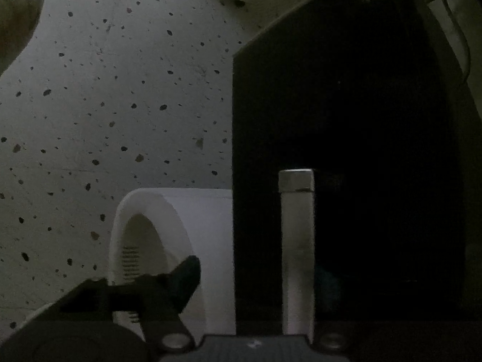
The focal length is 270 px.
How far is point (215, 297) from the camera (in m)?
0.281
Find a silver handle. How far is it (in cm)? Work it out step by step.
Position in the image: (296, 248)
Opposite edges: (281, 256), (315, 255)
Size in pixels = √((315 − 281)² + (256 − 255)²) = 34 px
True size ≈ 1.9 cm
Depth = focal length × true size ÷ size in pixels = 270 × 1.9 ÷ 34 = 15.1 cm
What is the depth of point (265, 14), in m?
0.857
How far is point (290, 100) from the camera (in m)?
0.184
